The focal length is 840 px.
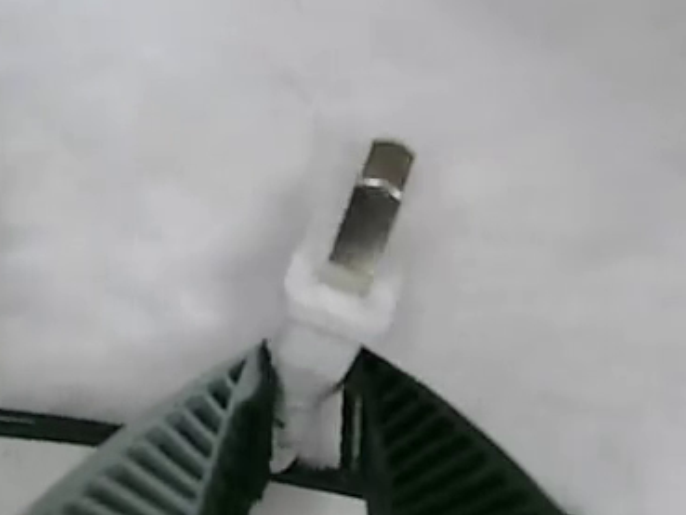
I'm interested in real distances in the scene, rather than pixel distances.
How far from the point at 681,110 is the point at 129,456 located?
8.5cm

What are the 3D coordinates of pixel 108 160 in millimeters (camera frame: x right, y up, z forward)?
(-32, 13, 112)

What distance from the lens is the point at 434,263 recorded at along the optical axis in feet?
0.41

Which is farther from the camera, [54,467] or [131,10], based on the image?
[54,467]

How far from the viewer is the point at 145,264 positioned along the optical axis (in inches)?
4.74

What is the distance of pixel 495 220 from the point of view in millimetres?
121

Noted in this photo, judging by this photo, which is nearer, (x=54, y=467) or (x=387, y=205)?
(x=387, y=205)

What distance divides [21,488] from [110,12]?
8.2 centimetres

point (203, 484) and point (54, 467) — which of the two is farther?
point (54, 467)

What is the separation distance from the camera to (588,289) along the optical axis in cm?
12.9

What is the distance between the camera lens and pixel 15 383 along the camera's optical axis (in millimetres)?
129

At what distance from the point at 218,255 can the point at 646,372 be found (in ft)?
0.23

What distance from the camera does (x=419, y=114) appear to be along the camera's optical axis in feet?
0.37

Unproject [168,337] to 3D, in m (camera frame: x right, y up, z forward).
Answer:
(-0.026, -0.012, 0.127)

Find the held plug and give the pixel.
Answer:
[339, 302]

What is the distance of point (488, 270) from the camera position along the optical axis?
0.12 metres

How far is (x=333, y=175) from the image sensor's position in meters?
0.12

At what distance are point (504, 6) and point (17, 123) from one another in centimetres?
6.5
